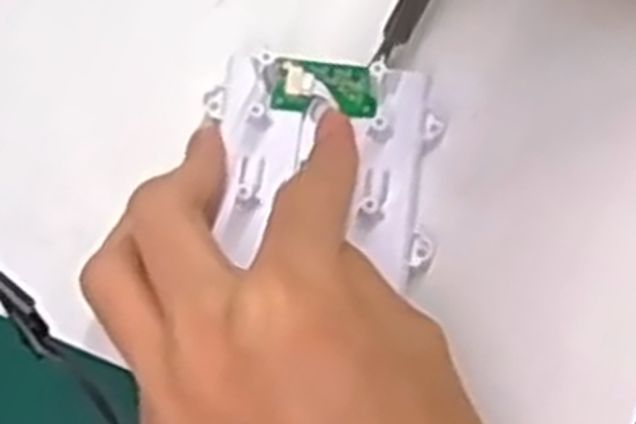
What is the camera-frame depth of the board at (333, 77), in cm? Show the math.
Edge pixels: (269, 83), (377, 94)
Real span parallel to the image plane ≈ 3.2 cm
Span in the image = √((377 − 269)² + (94 − 83)²) = 109 px
Focal length ≈ 1170 px
Depth = focal length × real span ÷ span in the image = 1170 × 3.2 ÷ 109 = 34.3 cm
